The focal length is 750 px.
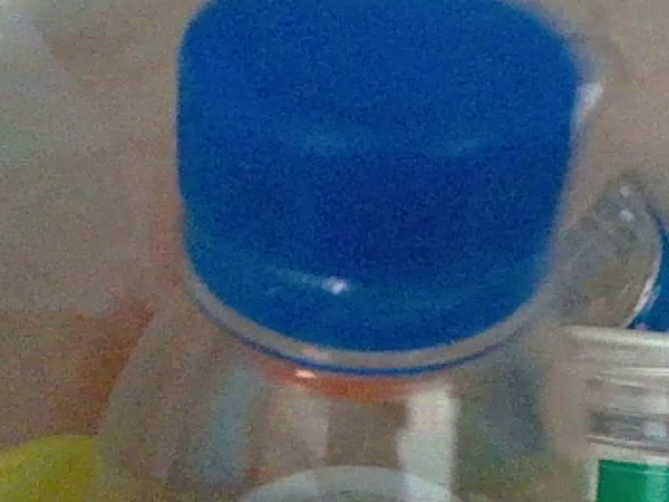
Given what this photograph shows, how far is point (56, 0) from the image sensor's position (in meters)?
0.09

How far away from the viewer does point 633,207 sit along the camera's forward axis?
0.22 metres

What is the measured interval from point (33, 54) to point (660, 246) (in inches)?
7.45

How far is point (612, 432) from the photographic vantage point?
17.1cm

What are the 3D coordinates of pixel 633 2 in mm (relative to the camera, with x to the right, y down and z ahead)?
(67, -55, 158)

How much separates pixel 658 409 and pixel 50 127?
0.14 meters

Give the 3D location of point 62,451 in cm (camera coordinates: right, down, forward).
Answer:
(-3.0, 2.2, 9.0)

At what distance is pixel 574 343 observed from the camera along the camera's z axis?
0.566ft

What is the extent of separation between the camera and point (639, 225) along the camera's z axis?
221 millimetres

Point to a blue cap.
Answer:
(367, 175)

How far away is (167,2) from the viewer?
97mm

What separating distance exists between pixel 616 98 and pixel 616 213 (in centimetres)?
4.0

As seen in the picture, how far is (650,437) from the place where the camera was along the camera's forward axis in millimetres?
170

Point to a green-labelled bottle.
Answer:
(645, 493)

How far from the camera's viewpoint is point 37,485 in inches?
3.30
